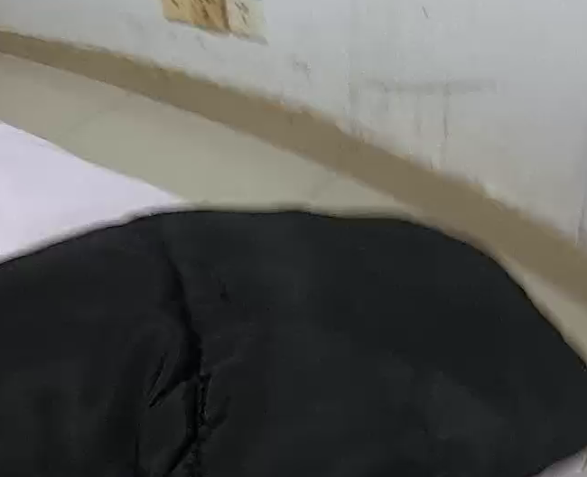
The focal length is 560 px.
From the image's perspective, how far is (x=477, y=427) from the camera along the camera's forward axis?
0.405ft

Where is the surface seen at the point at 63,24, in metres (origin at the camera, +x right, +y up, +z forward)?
(-0.602, 0.623, 1.387)

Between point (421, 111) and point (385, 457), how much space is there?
2.821 ft

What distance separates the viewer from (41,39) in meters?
1.500

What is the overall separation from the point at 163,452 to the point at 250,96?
108.5 centimetres

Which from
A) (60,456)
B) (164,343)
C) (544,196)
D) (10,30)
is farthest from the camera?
(10,30)

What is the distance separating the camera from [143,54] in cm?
126.0

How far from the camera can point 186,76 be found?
3.993ft

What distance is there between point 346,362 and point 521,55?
0.741 meters

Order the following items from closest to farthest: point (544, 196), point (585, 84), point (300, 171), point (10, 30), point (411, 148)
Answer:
point (585, 84)
point (544, 196)
point (411, 148)
point (300, 171)
point (10, 30)

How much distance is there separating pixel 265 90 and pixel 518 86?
0.518 meters

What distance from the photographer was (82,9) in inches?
50.61

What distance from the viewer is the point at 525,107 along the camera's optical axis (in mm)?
778

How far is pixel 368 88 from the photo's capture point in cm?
94.1

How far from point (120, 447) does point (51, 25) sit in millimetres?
1612

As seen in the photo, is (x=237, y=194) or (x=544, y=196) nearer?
(x=544, y=196)

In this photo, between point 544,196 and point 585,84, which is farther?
point 544,196

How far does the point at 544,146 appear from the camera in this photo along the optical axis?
0.794 m

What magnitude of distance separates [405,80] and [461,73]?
0.104m

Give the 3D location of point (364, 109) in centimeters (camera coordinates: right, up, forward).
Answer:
(13.1, 23.1, 97.9)

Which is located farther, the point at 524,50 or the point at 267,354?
the point at 524,50

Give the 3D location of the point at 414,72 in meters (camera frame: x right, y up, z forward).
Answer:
(0.202, 0.271, 0.864)

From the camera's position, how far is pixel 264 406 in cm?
11.8
